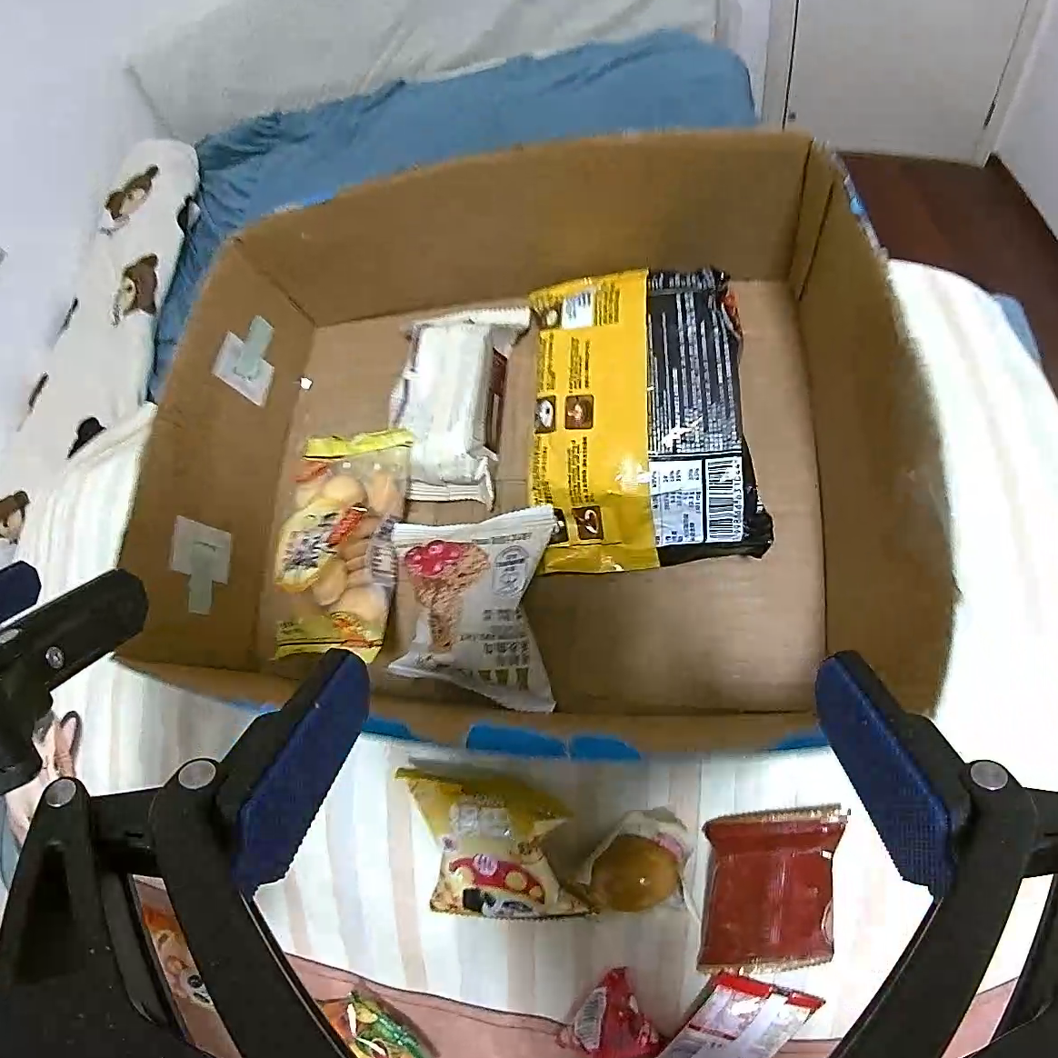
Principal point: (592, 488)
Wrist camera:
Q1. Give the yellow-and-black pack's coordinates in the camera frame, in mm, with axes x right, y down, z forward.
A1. 20, -20, 246

